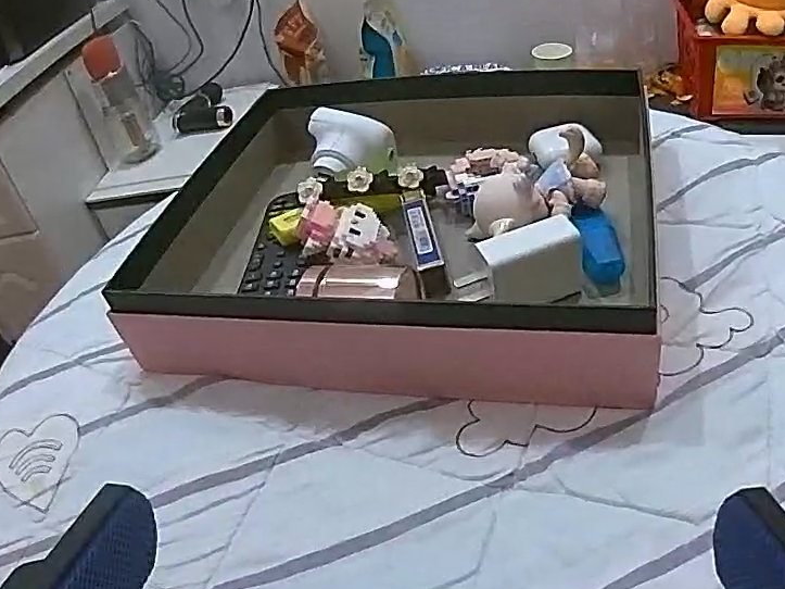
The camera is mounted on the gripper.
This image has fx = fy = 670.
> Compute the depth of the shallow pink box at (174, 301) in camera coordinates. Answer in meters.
It's roughly 0.321 m from the lens.
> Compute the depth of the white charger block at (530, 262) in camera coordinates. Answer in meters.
It's roughly 0.323 m from the lens.
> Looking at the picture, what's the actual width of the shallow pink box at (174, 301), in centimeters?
About 30.0 cm across.
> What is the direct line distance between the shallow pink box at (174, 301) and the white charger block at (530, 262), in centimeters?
17.8 cm
